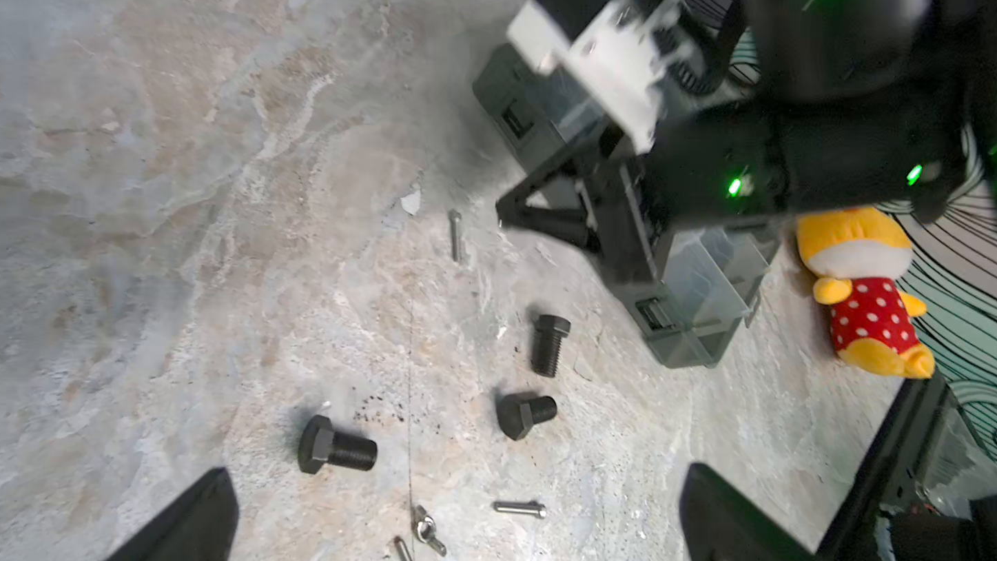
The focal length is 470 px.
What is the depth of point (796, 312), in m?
0.52
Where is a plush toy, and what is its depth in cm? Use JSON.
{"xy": [857, 252], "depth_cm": 50.8}
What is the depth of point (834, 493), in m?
0.44
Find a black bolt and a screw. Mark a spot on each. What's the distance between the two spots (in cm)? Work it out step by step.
Black bolt: at (324, 444), depth: about 24.5 cm
Screw: at (521, 410), depth: about 29.9 cm
Offset across the image: about 11.1 cm
Depth offset = 29.9 - 24.5 = 5.4 cm
Straight-line distance = sqrt(offset across the image^2 + depth offset^2) = sqrt(11.1^2 + 5.4^2) = 12.3 cm
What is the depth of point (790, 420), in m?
0.45
